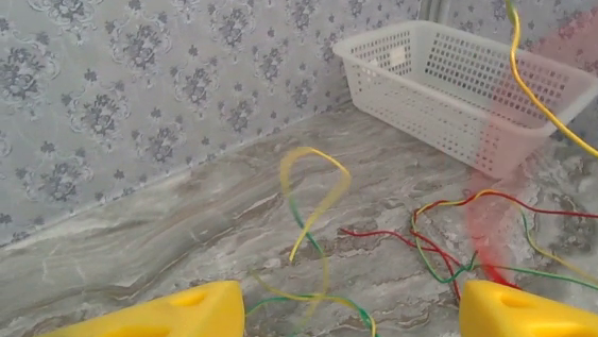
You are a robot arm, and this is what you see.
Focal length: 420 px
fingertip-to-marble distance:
40.6 centimeters
